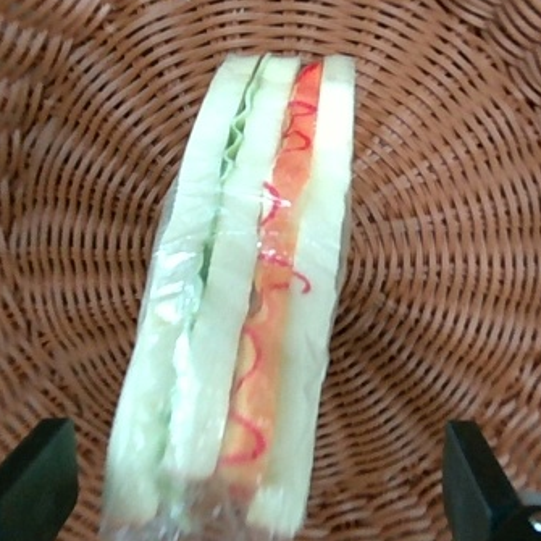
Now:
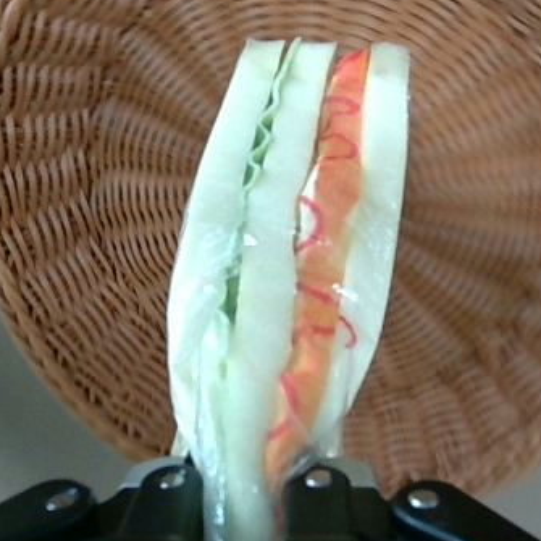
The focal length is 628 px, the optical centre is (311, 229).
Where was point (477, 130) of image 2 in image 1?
[475, 203]
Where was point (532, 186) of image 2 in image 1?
[529, 272]
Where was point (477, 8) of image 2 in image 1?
[488, 70]
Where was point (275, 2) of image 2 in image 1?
[263, 34]
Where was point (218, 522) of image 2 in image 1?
moved
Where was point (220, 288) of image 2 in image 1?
moved
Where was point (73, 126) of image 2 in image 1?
out of view
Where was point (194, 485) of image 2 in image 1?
on the gripper
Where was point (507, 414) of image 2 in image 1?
hidden
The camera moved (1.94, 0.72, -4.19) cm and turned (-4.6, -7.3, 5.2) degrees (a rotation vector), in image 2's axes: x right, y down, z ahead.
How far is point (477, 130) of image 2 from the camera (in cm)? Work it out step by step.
Match in image 1: (475, 203)
Lens distortion: small
Corrected for the turn = (475, 203) rotated by (4.6, 7.3, -5.2) degrees = (560, 131)
Shift in x = 560 - 477 = 83 px
Pixels from centre = 560 - 311 = 249 px
Depth = (focal length * move right - pixels from centre * move ahead) / shift = (628 * 1.94 - 249 * (-4.19)) / 83 = (1218.32 - (-1043.31)) / 83 = 2261.63 / 83 = 27.2 cm
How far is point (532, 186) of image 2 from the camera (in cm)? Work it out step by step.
Match in image 1: (529, 272)
Lens distortion: small
Corrected for the turn = (529, 272) rotated by (4.6, 7.3, -5.2) degrees = (624, 198)
Shift in x = 624 - 532 = 92 px
Pixels from centre = 624 - 311 = 313 px
Depth = (focal length * move right - pixels from centre * move ahead) / shift = (628 * 1.94 - 313 * (-4.19)) / 92 = (1218.32 - (-1311.47)) / 92 = 2529.79 / 92 = 27.5 cm
